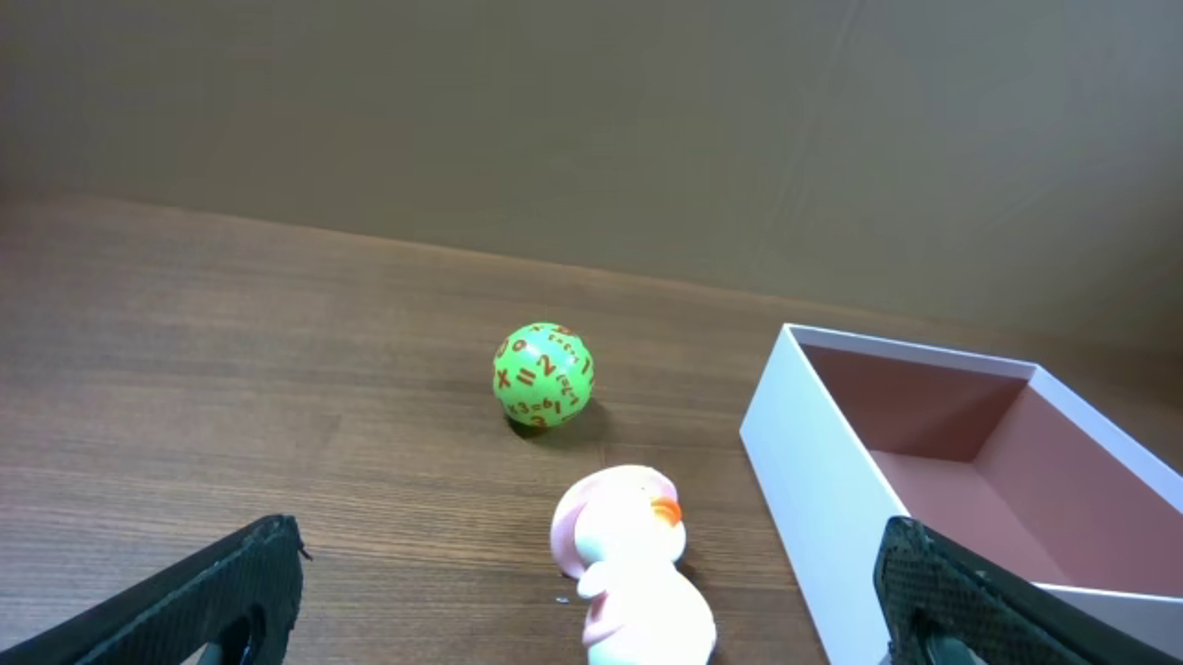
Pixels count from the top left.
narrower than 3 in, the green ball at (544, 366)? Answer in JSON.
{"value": true}

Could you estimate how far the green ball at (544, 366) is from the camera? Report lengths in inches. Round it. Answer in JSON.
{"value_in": 14}

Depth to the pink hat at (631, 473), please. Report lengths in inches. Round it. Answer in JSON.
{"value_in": 12}

